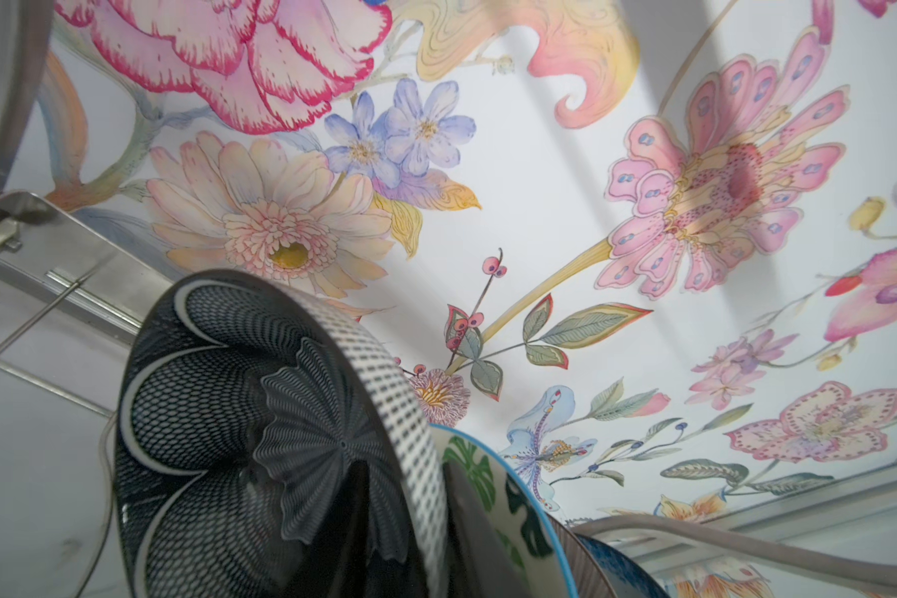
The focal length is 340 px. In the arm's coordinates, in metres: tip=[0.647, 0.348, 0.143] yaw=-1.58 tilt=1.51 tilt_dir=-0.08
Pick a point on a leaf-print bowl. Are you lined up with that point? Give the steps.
Leaf-print bowl: at (517, 517)
Where the gripper would land if lowered vertically: (278, 549)
Error right in the picture ≈ 0.054 m
Error up in the picture ≈ 0.006 m
Picture right, in the arm's axes = (cos(yaw), sin(yaw)) = (cos(-1.58), sin(-1.58)) = (-0.009, -1.000)
Picture up, in the arm's axes = (-sin(yaw), cos(yaw)) = (1.000, -0.009)
Move = error right × picture right + error up × picture up = 0.054 × (-0.009, -1.000) + 0.006 × (1.000, -0.009) = (0.006, -0.054) m
Goal = tip + move = (0.647, 0.348) + (0.006, -0.054) = (0.653, 0.294) m
Length of the move = √(0.006² + (-0.054)²) = 0.054 m
Lined up (within 0.02 m)? 0.054 ≥ 0.02, so no
